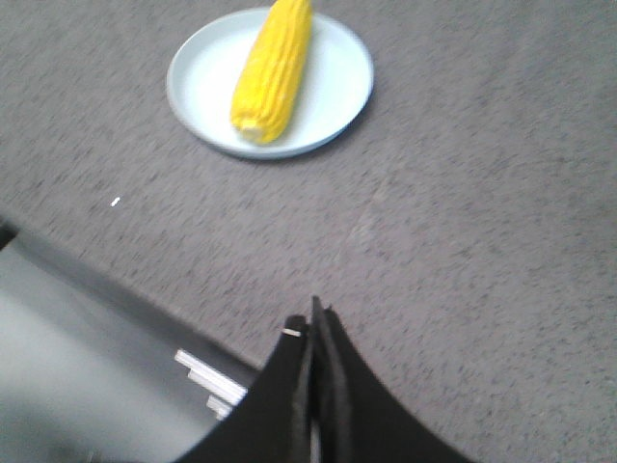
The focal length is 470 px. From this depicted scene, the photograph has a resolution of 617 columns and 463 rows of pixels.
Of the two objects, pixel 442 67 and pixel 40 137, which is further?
pixel 442 67

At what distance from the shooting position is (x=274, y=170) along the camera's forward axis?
1.319 ft

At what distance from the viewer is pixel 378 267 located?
35.4 centimetres

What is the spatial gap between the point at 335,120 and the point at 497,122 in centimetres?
14.8

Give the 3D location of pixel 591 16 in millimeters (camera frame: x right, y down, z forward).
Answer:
(310, -221, 518)

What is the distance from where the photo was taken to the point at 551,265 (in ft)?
1.173

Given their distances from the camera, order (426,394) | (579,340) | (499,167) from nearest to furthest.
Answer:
(426,394) → (579,340) → (499,167)

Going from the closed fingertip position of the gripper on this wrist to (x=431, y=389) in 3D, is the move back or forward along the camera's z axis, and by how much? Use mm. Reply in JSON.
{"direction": "forward", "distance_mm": 192}

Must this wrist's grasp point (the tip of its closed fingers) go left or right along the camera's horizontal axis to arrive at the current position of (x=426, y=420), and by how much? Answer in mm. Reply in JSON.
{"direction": "right", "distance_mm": 73}

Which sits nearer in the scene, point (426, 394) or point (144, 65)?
point (426, 394)

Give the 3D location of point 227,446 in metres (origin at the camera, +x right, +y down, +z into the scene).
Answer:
(-0.011, 0.031, 0.065)

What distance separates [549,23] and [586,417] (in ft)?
1.320

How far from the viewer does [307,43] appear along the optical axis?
445mm

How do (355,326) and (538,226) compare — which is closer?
(355,326)

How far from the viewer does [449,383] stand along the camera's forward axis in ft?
1.020

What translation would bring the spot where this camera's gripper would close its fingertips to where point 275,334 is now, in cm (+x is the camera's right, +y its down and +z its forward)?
(-2.4, 4.6, 21.0)

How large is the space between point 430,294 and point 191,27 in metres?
0.365

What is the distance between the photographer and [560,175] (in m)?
0.403

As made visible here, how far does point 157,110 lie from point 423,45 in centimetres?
27.4

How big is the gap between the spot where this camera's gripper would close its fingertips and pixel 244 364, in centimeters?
22.1

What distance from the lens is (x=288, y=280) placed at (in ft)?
1.141

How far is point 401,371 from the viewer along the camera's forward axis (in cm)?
31.4

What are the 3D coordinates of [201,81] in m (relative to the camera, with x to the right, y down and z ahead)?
(-0.098, -0.132, 0.452)

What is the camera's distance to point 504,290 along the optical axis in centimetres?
34.6

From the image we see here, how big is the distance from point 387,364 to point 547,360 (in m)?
0.107

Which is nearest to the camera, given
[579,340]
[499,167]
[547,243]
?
[579,340]

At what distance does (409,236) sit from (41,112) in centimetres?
34.3
